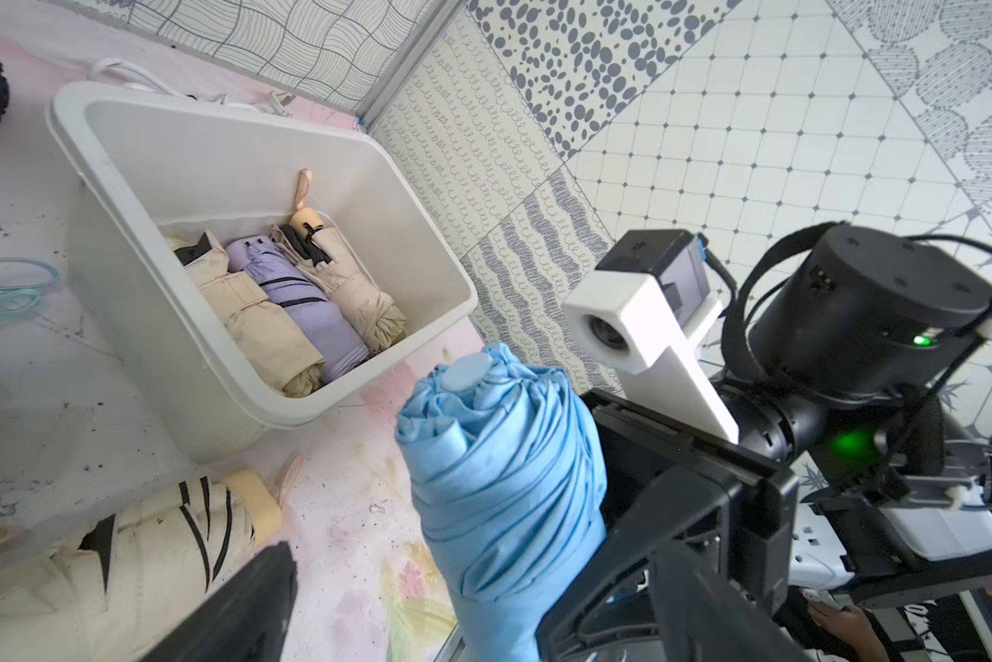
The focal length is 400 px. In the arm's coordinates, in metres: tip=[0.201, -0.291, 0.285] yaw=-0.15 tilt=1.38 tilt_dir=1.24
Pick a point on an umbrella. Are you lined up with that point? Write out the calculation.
Umbrella: at (502, 489)
Spot straight below the gripper: below the image
Offset right in the image ≈ 0.010 m
Offset up in the image ≈ 0.022 m
Image right, in the arm's axes = (cos(yaw), sin(yaw)) = (cos(-0.15), sin(-0.15)) = (0.989, -0.149)
Image up, in the arm's axes = (-sin(yaw), cos(yaw)) = (0.149, 0.989)
Move = offset right · image right + offset up · image up = 0.010 · (0.989, -0.149) + 0.022 · (0.149, 0.989) = (0.013, 0.020) m
New position = tip + move = (0.201, -0.291) + (0.013, 0.020) = (0.214, -0.271) m
Length of the move = √(0.013² + 0.020²) = 0.024 m
Lined up (within 0.02 m)? 0.024 ≥ 0.02, so no
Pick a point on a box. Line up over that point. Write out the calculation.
Box: at (210, 166)
Spot straight below the gripper: below the image
Offset right in the image ≈ -0.143 m
Offset up in the image ≈ 0.275 m
Image right, in the arm's axes = (cos(yaw), sin(yaw)) = (cos(-0.15), sin(-0.15)) = (0.989, -0.149)
Image up, in the arm's axes = (-sin(yaw), cos(yaw)) = (0.149, 0.989)
Move = offset right · image right + offset up · image up = -0.143 · (0.989, -0.149) + 0.275 · (0.149, 0.989) = (-0.100, 0.293) m
New position = tip + move = (0.201, -0.291) + (-0.100, 0.293) = (0.101, 0.002) m
Length of the move = √((-0.100)² + 0.293²) = 0.310 m
Lined up before moving (within 0.02 m)? 0.310 ≥ 0.02, so no
